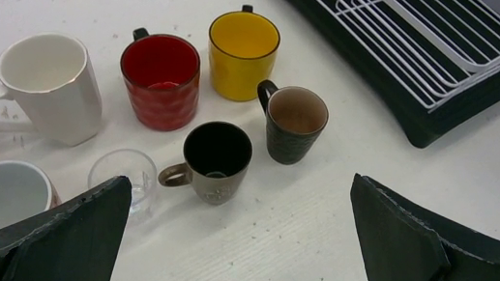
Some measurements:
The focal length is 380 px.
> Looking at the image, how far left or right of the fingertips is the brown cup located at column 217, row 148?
Best guess: 3 cm left.
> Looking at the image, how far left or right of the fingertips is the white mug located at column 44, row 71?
Best guess: 22 cm left.
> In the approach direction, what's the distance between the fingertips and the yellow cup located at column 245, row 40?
Approximately 36 cm.
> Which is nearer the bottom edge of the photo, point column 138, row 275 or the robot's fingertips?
Point column 138, row 275 is closer to the bottom edge than the robot's fingertips.
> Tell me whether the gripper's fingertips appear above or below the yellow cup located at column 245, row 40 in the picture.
The gripper's fingertips appear below the yellow cup located at column 245, row 40 in the picture.
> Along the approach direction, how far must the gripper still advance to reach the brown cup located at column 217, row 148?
Still 18 cm.
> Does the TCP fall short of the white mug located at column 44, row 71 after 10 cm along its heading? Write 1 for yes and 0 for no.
1
